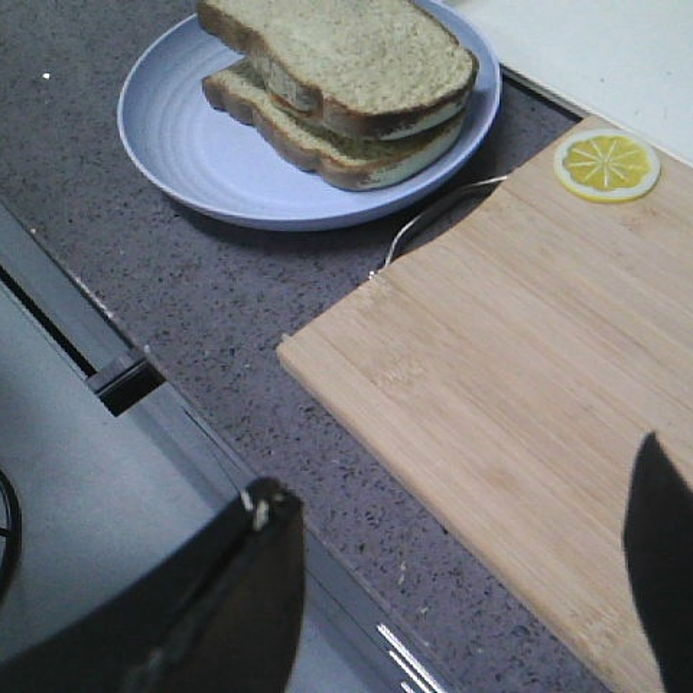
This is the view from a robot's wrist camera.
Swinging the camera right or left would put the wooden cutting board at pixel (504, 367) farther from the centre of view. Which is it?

Left.

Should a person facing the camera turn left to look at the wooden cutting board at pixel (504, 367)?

Yes.

